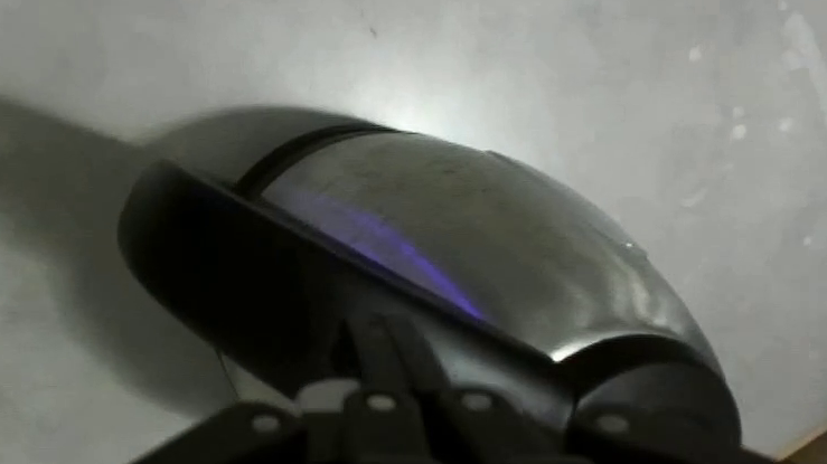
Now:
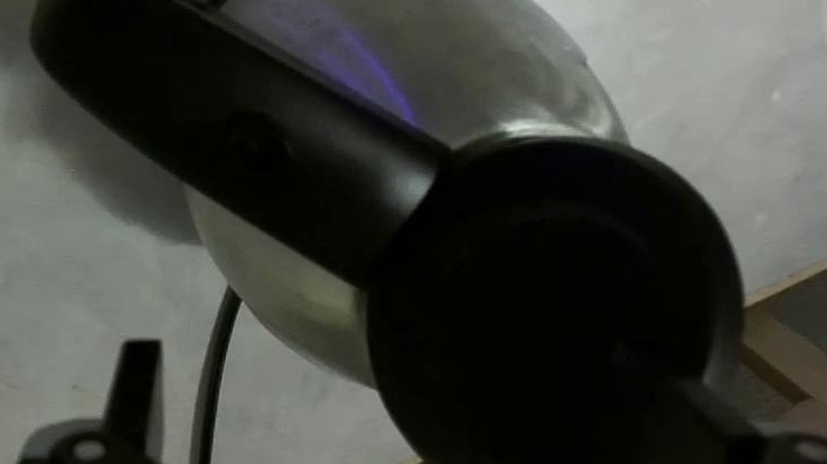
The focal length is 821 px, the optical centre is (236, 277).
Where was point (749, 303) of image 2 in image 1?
[811, 439]
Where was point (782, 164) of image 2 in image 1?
[823, 303]
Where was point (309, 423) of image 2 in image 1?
out of view
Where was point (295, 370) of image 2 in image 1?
out of view
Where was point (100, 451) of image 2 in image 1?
on the gripper
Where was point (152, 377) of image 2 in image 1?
on the gripper
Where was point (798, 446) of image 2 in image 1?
on the gripper
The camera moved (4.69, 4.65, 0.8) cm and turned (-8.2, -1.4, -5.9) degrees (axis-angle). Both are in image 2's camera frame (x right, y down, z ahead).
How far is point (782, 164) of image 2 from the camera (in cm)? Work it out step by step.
In image 1: (823, 303)
Lens distortion: small
Corrected for the turn = (823, 303) rotated by (8.2, 1.4, 5.9) degrees = (854, 247)
Shift in y = 247 - 164 = 83 px
Pixels from centre = 247 - 277 = -30 px
Depth = (focal length * move down - pixels from centre * move ahead) / shift = (821 * 4.65 - (-30) * 0.8) / 83 = (3817.65 - (-24)) / 83 = 3841.65 / 83 = 46.3 cm
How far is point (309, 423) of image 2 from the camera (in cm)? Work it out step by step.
In image 1: out of view, so can't triangulate
Estimated depth ≈ 50.3 cm
